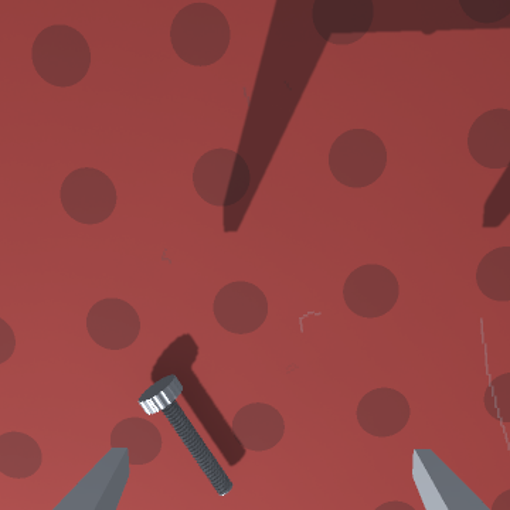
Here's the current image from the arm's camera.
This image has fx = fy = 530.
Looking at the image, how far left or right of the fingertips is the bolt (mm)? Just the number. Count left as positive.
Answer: +28
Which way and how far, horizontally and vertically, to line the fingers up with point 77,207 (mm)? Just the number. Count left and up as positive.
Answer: [+62, +59]
